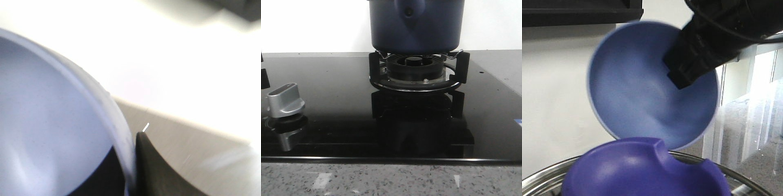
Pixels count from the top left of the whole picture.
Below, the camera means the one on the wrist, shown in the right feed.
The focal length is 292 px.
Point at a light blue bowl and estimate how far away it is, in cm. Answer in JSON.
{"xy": [639, 94], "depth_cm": 35.6}
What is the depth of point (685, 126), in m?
0.343
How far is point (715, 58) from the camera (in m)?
0.283
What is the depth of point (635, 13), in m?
0.524
